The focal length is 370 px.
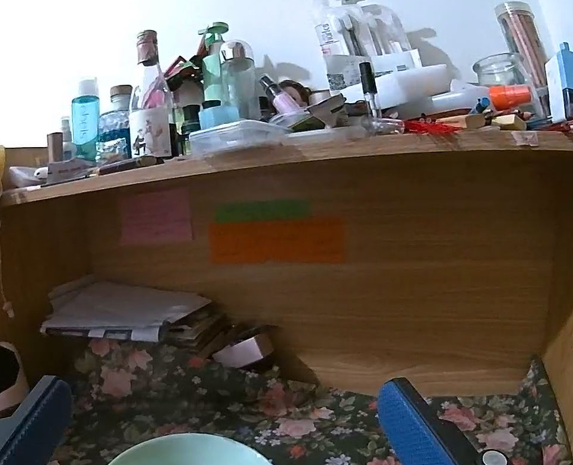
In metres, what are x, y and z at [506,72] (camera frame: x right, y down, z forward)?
(0.239, -0.174, 0.313)

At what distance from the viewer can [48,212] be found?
0.536 metres

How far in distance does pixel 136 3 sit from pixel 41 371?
2.248 ft

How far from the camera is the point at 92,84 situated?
0.469m

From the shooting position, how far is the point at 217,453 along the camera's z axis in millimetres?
267

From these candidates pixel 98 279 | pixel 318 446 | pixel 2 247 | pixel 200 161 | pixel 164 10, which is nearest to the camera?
pixel 200 161

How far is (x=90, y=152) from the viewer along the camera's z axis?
0.478 m

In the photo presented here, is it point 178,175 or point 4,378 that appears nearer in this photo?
point 4,378

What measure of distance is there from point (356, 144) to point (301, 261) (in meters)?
0.278

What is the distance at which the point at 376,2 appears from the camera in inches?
16.24

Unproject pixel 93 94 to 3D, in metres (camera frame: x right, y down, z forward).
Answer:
(-0.278, -0.218, 0.472)

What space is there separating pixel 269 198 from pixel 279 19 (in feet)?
0.928

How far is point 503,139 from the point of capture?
241 mm

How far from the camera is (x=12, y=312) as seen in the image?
43.4 cm

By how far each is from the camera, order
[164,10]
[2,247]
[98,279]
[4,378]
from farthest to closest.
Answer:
[98,279] > [164,10] > [2,247] > [4,378]

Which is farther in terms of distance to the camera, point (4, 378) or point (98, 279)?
point (98, 279)

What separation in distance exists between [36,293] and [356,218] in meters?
0.511

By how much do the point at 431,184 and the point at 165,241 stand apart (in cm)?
42.3

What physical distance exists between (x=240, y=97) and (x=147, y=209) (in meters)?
0.280

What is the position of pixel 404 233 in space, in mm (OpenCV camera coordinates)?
(161, -2, 486)

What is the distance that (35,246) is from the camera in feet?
1.635

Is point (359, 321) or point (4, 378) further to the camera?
point (359, 321)

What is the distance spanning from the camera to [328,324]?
0.530 m
